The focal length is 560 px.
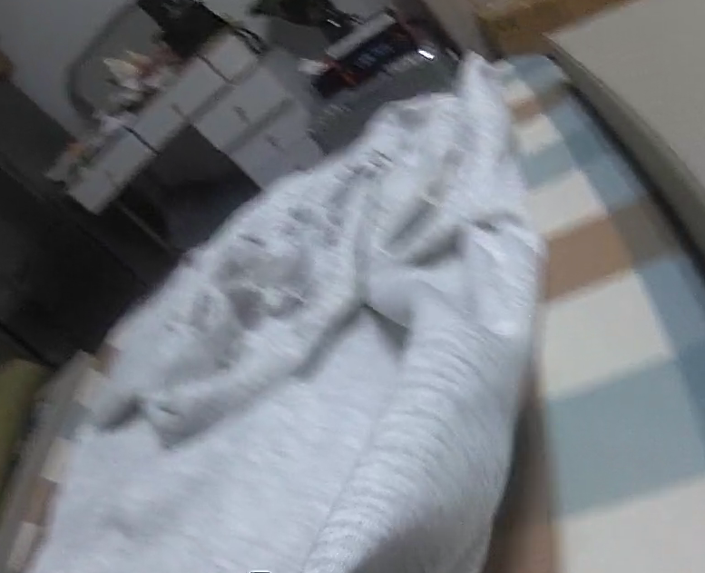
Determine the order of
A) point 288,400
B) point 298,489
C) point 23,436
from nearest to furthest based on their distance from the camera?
point 298,489
point 288,400
point 23,436

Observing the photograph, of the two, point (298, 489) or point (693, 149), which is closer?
point (693, 149)

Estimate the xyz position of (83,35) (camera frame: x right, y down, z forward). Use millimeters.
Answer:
(-1097, -1174, 2089)

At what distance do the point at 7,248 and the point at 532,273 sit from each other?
248.9 centimetres

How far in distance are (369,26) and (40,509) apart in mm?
1486

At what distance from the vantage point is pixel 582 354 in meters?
0.25

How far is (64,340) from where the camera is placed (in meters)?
2.52

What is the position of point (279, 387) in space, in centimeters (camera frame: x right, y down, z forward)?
(-4.7, 6.4, 35.2)

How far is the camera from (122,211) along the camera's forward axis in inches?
87.37

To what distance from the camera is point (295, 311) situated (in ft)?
1.28

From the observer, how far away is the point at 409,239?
371 millimetres

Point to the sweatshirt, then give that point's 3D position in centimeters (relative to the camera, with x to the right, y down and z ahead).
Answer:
(287, 395), at (-4.0, 6.7, 34.2)

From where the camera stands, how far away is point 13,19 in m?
2.01

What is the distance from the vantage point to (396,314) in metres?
0.32

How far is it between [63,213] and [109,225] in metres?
0.21

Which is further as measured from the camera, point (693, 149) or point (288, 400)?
point (288, 400)

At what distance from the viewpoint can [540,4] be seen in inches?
50.00

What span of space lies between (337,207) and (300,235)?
1.51 inches

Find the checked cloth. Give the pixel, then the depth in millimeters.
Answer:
(631, 377), 220 millimeters
